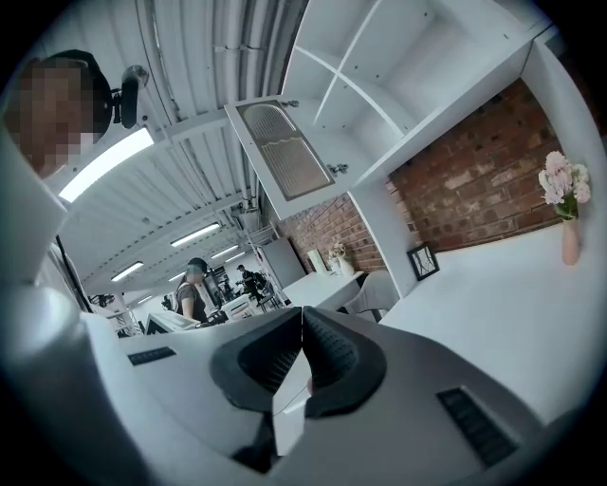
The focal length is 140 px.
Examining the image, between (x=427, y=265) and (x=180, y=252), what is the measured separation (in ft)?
16.22

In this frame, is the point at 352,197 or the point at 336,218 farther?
the point at 336,218

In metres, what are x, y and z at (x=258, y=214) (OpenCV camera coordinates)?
(-1.233, -0.666, 3.681)

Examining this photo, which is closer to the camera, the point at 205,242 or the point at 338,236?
the point at 338,236

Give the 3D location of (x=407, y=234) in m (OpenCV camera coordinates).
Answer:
(0.484, -0.024, 0.596)

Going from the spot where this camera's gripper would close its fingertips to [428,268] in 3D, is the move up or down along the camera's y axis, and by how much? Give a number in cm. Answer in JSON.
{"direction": "down", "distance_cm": 7.6}

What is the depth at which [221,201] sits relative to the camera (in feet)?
9.25

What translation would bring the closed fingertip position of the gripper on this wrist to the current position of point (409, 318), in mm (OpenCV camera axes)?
(373, 223, 297)

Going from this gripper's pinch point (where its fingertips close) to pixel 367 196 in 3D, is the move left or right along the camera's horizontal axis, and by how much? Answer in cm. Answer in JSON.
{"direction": "right", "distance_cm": 26.7}

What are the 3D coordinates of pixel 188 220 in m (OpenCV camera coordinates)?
(-2.457, -0.408, 2.530)

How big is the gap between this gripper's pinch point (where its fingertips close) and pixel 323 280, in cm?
147.5

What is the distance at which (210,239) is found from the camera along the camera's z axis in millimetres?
3581

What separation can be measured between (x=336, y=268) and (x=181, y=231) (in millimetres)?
3372

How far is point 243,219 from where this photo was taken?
3.63m

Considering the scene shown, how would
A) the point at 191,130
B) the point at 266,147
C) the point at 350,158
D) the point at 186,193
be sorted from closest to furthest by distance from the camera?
the point at 266,147 < the point at 350,158 < the point at 191,130 < the point at 186,193

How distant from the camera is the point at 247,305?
262.5cm

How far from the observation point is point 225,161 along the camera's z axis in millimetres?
1948

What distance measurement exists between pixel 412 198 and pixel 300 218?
1406mm

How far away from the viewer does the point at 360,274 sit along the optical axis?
1135 mm

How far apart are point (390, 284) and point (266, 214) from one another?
10.094 feet

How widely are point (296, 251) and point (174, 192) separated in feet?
7.78

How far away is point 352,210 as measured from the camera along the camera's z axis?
1001 mm

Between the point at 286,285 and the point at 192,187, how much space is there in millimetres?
2351

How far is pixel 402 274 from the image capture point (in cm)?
53.8

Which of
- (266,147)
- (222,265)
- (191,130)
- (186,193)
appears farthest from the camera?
(222,265)

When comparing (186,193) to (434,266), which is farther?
(186,193)

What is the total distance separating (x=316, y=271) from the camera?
2.12 meters
